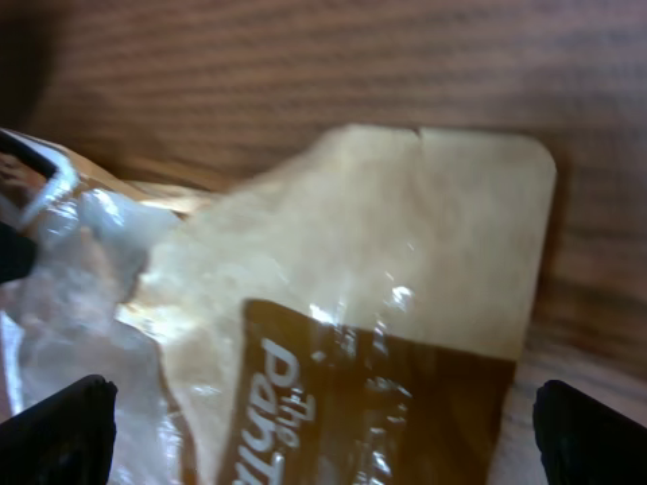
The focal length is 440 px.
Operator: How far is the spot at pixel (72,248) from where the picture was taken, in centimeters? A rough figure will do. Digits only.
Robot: 17
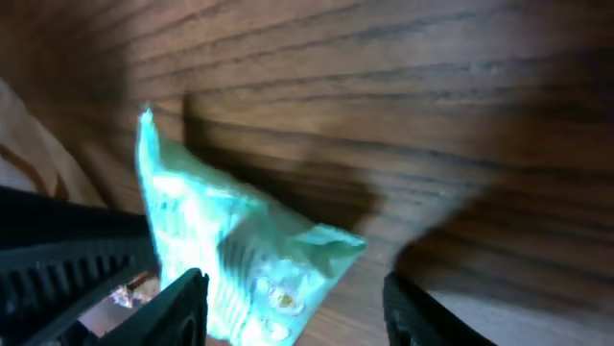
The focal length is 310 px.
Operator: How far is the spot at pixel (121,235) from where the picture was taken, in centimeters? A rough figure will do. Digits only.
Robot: 13
